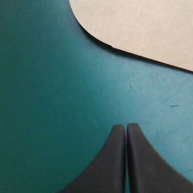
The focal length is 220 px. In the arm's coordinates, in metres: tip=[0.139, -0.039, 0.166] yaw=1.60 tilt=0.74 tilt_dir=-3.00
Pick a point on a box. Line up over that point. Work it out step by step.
Box: at (182, 26)
Where the gripper would land: (136, 152)
Gap right in the image ≈ 0.059 m
Gap up in the image ≈ 0.137 m
Image right, in the arm's axes = (cos(yaw), sin(yaw)) = (cos(1.60), sin(1.60)) = (-0.029, 1.000)
Image up, in the arm's axes = (-sin(yaw), cos(yaw)) = (-1.000, -0.029)
Move = gap right × image right + gap up × image up = 0.059 × (-0.029, 1.000) + 0.137 × (-1.000, -0.029) = (-0.139, 0.055) m
New position = tip + move = (0.139, -0.039) + (-0.139, 0.055) = (0.000, 0.016) m
Length of the move = √((-0.139)² + 0.055²) = 0.149 m
Lined up already (within 0.02 m)? 0.149 ≥ 0.02, so no
